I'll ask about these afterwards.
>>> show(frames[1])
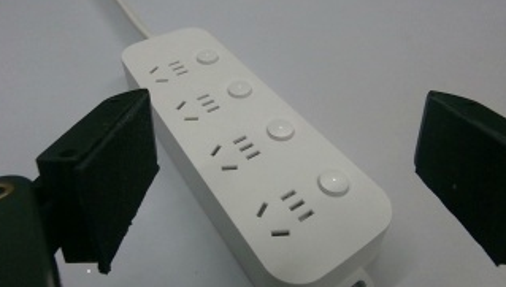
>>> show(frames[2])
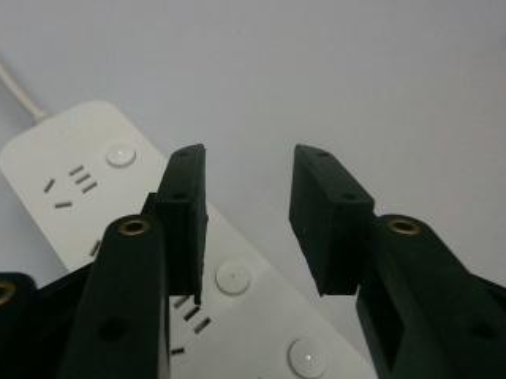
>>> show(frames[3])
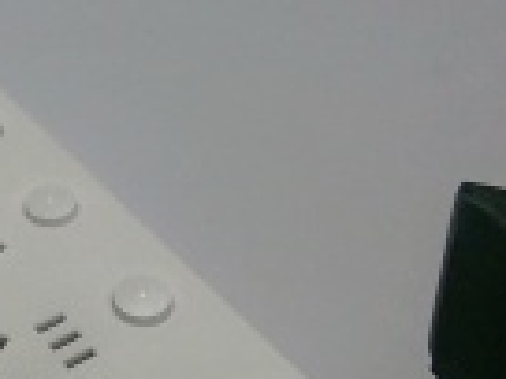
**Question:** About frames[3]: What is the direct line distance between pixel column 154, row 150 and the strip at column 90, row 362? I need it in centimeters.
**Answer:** 13 cm

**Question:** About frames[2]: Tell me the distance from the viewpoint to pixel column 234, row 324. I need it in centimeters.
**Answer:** 14 cm

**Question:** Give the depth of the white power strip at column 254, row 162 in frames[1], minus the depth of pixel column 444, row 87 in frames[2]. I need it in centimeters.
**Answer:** -10 cm

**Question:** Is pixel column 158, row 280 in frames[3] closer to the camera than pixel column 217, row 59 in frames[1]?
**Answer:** yes

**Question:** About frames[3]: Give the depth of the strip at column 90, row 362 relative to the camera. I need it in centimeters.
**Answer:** 18 cm

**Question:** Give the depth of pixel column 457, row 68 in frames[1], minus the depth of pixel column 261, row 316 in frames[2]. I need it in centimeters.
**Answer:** 14 cm

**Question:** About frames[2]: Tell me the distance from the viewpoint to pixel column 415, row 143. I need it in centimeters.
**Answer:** 24 cm

